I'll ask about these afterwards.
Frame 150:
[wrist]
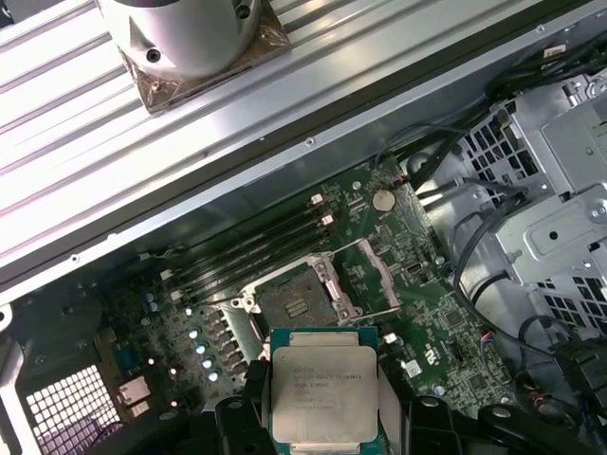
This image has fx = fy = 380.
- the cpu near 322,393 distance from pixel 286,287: 18.9 centimetres
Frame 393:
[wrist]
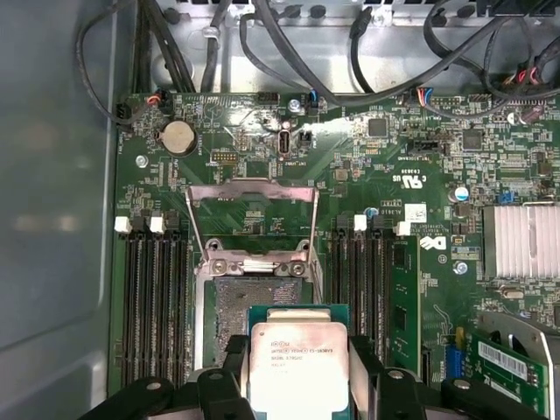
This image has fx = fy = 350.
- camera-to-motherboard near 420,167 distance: 21.2 centimetres
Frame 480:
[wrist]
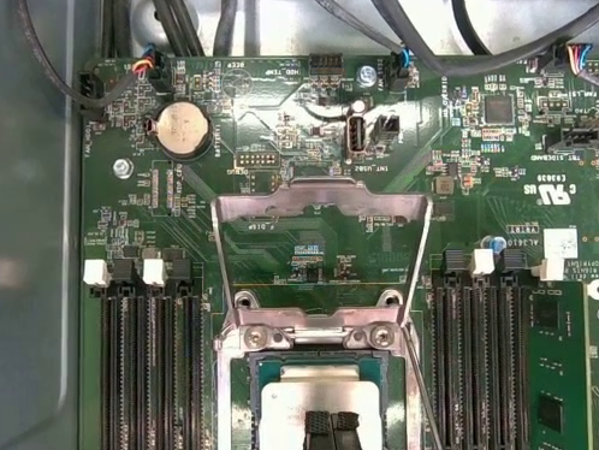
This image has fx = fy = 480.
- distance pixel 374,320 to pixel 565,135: 10.0 centimetres
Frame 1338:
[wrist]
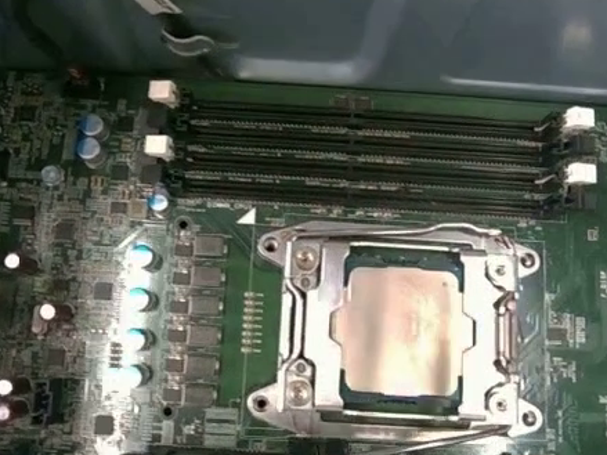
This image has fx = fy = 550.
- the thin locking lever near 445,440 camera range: 18.7 centimetres
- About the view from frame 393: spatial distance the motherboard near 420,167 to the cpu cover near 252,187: 10.3 centimetres
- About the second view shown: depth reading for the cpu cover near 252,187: 21.0 centimetres
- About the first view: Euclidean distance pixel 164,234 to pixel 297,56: 22.7 centimetres
